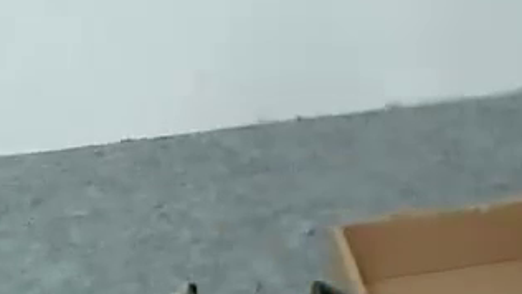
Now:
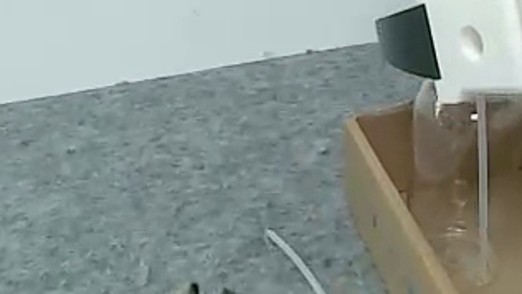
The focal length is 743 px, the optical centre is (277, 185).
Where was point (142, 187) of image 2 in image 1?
[146, 259]
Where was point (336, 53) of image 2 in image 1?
[323, 122]
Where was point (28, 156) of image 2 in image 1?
[40, 217]
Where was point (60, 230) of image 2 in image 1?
out of view
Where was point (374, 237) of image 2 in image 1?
out of view
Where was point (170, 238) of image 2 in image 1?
out of view
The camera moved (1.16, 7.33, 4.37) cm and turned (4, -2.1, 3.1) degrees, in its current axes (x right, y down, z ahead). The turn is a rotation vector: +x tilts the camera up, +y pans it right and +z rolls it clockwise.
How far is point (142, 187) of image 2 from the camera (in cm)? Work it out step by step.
Same point in image 1: (146, 259)
Lens distortion: small
Corrected for the turn = (146, 259) rotated by (-4, 2.1, -3.1) degrees = (178, 318)
Disparity in y = 318 - 187 = 131 px
Pixels from centre = 318 - 185 = 133 px
Depth = (focal length * move down - pixels from centre * move ahead) / disparity = (743 * 7.33 - 133 * 4.37) / 131 = (5446.19 - 581.21) / 131 = 4864.98 / 131 = 37.1 cm
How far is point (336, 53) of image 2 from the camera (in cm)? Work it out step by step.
Same point in image 1: (323, 122)
Lens distortion: small
Corrected for the turn = (323, 122) rotated by (-4, 2.1, -3.1) degrees = (348, 171)
Disparity in y = 171 - 53 = 118 px
Pixels from centre = 171 - 185 = -14 px
Depth = (focal length * move down - pixels from centre * move ahead) / disparity = (743 * 7.33 - (-14) * 4.37) / 118 = (5446.19 - (-61.18)) / 118 = 5507.37 / 118 = 46.7 cm
